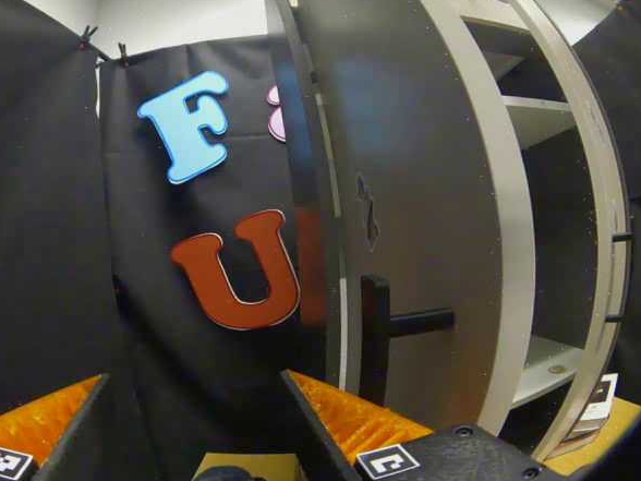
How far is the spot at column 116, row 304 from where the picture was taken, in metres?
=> 0.922m.
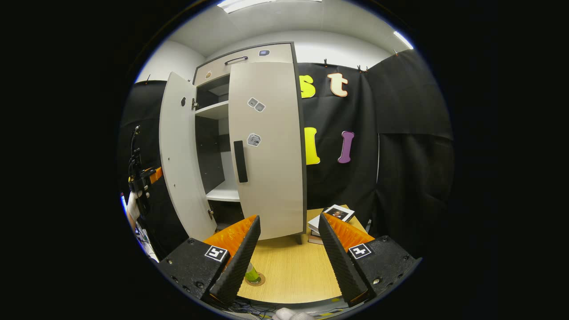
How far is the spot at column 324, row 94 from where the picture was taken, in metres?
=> 0.874m.
